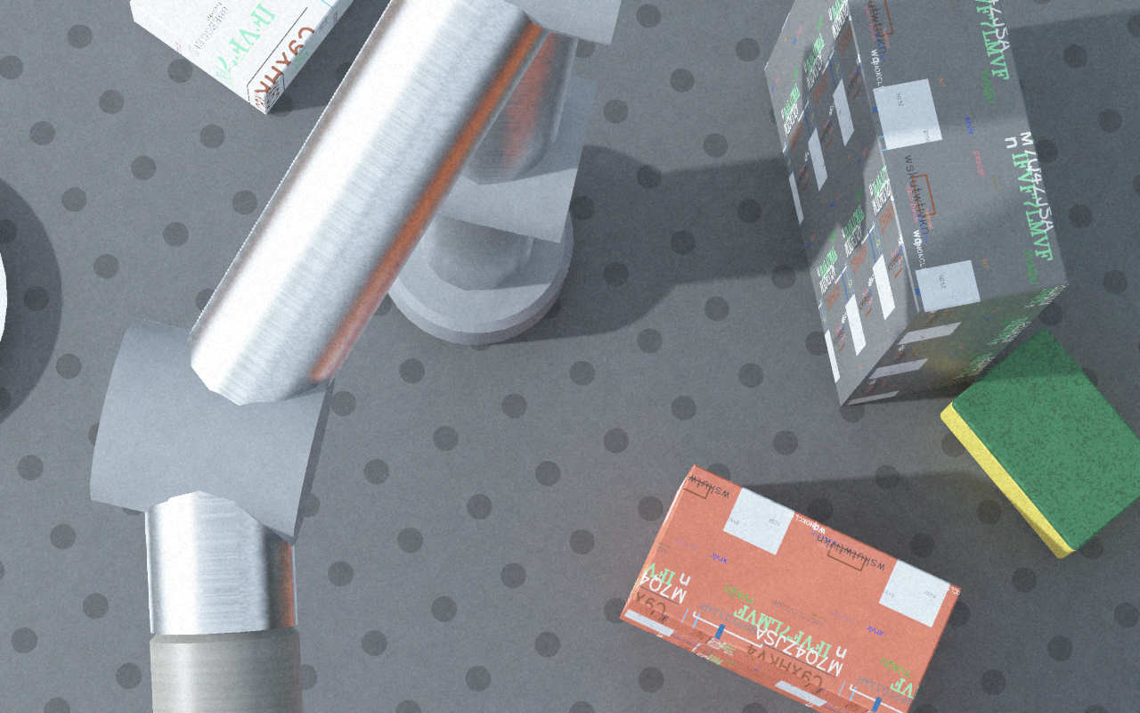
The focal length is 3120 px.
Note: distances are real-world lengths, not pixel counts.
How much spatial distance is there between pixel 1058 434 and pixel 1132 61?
196 millimetres

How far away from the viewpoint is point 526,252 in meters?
1.38

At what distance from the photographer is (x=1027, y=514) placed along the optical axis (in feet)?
4.68

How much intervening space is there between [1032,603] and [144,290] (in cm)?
43.1

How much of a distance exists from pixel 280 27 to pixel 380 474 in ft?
0.69

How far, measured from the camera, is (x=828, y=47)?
1311 millimetres

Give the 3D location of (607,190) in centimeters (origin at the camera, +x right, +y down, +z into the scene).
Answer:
(1.8, -7.7, 145.3)

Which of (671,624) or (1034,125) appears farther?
(1034,125)

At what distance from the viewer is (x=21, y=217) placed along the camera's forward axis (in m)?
1.43

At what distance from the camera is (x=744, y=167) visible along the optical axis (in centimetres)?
145.9

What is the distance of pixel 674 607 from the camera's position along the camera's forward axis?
1.34 metres

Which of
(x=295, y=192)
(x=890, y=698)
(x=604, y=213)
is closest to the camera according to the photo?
(x=295, y=192)

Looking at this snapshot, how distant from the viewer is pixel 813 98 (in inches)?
53.71

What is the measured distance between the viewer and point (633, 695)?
4.619 feet

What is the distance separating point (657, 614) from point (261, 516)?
1.009 ft

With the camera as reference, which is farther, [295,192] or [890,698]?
[890,698]

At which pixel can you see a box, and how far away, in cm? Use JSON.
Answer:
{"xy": [788, 601], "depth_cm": 134.6}

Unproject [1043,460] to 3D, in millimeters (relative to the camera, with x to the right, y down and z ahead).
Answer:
(213, 47, 1405)
